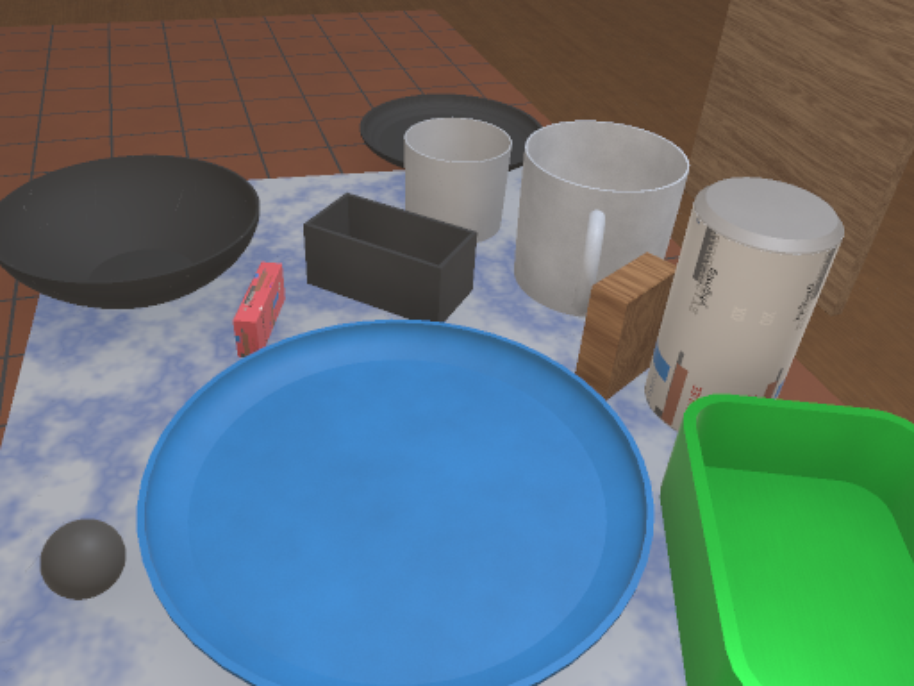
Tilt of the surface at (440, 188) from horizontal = 88 degrees
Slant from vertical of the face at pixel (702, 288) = 0 degrees
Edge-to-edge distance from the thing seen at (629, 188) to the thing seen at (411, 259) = 3.0 centimetres
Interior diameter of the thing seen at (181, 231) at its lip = 14.8 centimetres
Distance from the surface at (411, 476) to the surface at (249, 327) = 12.7 centimetres
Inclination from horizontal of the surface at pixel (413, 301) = 90 degrees
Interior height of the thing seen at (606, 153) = 8.5 centimetres
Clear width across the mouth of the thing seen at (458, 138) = 7.1 centimetres
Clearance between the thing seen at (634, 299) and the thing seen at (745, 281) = 0.5 centimetres
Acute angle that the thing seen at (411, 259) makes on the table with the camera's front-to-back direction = 66 degrees
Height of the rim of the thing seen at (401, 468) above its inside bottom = 1.4 centimetres
